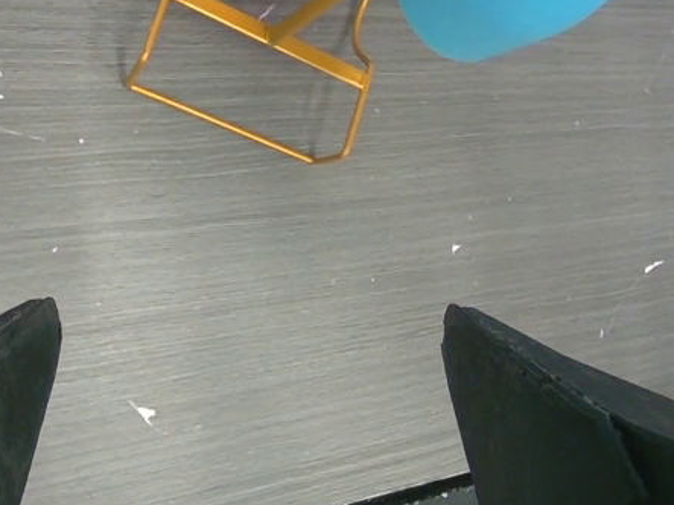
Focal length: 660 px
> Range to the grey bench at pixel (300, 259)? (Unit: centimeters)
49.1 cm
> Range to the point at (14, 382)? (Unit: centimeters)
11.5 cm
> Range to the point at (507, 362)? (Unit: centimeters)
11.5 cm
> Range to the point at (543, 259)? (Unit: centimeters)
60.3 cm
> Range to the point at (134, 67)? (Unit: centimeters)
39.6 cm
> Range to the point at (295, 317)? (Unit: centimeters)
49.1 cm
